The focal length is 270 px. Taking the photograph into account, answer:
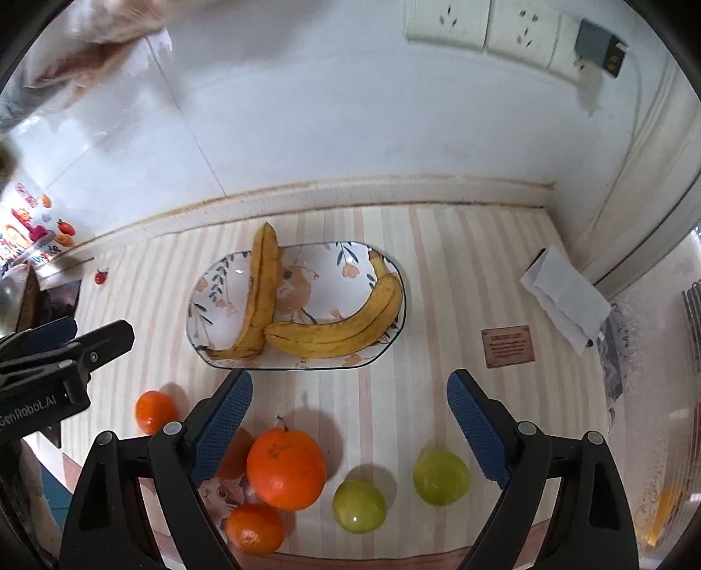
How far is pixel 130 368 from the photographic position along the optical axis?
311 millimetres

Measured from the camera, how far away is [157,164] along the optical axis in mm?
286

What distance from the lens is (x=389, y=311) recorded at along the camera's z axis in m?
0.275

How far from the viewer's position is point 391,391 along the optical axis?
11.05 inches

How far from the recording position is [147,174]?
0.973 ft

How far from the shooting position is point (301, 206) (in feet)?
1.286

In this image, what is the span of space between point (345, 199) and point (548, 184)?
1.160 feet

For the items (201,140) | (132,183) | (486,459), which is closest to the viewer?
(486,459)

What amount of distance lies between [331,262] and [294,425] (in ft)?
0.658

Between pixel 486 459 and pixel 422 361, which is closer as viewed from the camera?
pixel 486 459

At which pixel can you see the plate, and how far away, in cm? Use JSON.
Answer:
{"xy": [210, 280], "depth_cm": 33.5}

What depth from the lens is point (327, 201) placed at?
0.385 meters

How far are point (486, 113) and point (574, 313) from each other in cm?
29.0

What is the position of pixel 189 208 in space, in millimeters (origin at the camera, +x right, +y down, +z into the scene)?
(-261, -147, 374)

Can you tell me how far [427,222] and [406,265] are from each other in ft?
0.272

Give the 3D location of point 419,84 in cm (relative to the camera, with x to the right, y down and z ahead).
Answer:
(7.8, -23.5, 22.2)

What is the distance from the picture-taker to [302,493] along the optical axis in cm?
18.7

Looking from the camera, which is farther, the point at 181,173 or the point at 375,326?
the point at 181,173
